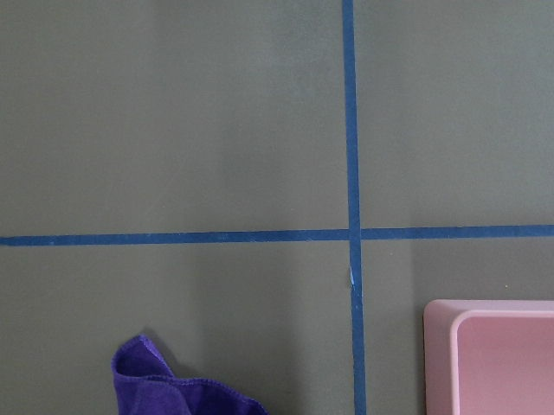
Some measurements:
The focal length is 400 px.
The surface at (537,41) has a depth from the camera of 36 cm.
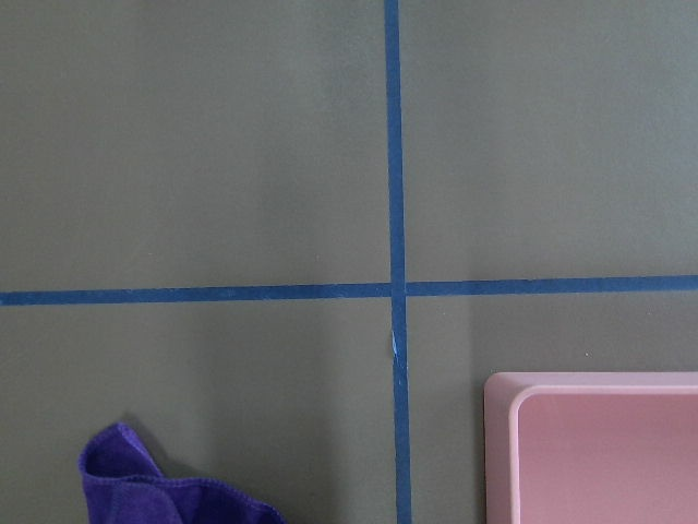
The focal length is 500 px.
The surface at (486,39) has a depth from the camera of 36 cm.
